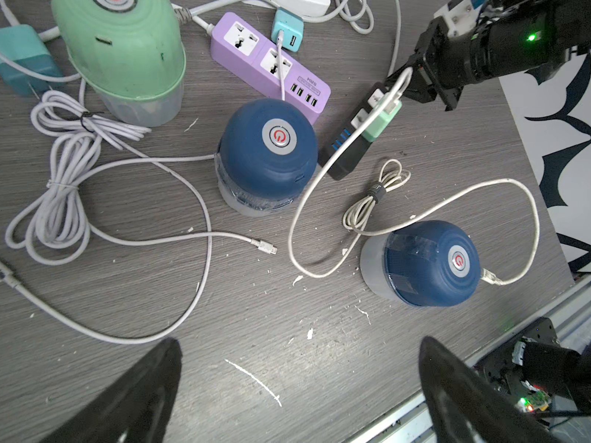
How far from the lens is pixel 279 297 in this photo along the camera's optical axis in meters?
0.29

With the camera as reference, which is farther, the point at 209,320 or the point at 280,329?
the point at 280,329

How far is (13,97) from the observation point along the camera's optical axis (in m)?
0.23

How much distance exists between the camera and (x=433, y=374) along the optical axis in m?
0.09

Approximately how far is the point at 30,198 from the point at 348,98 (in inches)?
15.71

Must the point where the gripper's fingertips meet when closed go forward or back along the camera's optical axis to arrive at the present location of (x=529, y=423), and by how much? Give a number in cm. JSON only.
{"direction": "back", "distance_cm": 3.7}

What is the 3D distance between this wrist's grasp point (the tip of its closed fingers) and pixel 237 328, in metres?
0.19

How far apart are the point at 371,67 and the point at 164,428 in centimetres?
48.8

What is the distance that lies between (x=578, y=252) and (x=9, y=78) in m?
0.97

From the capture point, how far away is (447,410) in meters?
0.08

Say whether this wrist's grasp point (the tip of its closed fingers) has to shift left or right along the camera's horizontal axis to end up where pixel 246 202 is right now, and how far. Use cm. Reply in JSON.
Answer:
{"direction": "left", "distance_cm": 4.4}

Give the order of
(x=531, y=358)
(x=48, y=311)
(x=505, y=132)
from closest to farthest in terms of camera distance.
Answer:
1. (x=48, y=311)
2. (x=531, y=358)
3. (x=505, y=132)

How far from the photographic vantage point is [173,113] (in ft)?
0.88

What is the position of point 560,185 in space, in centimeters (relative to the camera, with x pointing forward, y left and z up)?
(55.9, -59.6, 7.6)

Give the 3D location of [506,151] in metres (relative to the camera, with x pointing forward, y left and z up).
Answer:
(0.520, -0.442, 0.137)

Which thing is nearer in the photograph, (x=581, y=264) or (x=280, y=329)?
(x=280, y=329)

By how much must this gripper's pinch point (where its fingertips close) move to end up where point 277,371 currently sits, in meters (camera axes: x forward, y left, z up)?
(0.179, 0.019, -0.107)

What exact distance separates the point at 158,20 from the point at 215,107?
12.0 cm

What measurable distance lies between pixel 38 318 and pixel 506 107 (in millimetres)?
836

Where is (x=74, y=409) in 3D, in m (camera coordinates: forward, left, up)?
(0.210, 0.185, -0.147)

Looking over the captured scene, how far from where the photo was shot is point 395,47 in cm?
44.6

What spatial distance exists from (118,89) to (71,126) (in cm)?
8.0

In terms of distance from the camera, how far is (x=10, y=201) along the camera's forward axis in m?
0.22

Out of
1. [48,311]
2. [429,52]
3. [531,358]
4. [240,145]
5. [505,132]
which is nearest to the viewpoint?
[240,145]

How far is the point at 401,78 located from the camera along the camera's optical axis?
30.3 cm

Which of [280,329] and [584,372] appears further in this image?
[584,372]

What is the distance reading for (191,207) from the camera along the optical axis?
0.27 m
